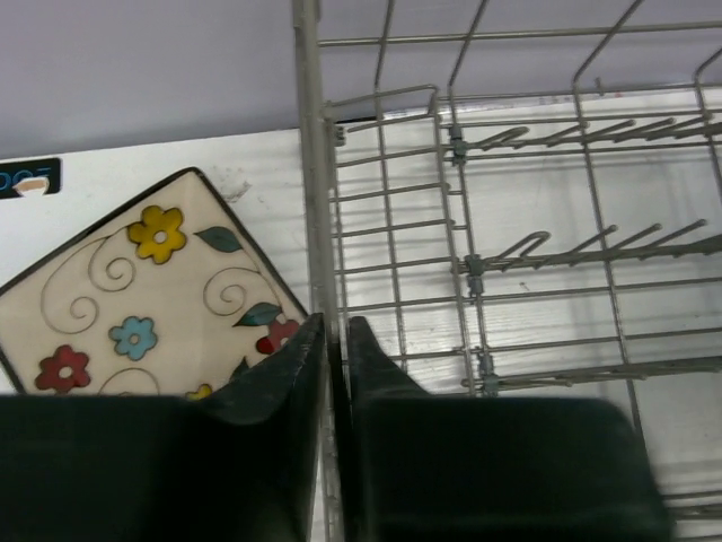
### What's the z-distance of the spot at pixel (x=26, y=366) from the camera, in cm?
The camera is 34.7 centimetres from the spot at pixel (x=26, y=366).

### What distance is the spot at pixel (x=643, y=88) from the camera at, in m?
It's roughly 0.408 metres from the lens.

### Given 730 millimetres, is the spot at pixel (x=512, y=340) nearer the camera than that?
yes

